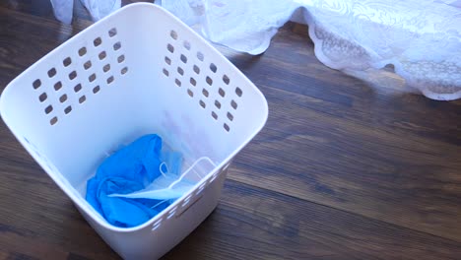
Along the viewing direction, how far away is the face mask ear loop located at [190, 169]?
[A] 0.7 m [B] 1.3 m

B

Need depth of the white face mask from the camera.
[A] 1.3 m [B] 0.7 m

A

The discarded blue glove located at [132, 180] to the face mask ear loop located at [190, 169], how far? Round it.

0.1 m

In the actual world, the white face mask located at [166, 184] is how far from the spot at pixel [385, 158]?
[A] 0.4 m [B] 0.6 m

A

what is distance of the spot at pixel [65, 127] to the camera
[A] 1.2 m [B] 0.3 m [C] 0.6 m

A

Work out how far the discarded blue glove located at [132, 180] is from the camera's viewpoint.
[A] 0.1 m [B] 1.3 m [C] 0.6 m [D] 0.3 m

B

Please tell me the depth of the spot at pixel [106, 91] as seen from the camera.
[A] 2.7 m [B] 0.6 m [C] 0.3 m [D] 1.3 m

D

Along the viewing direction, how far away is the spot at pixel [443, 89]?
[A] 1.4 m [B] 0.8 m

A

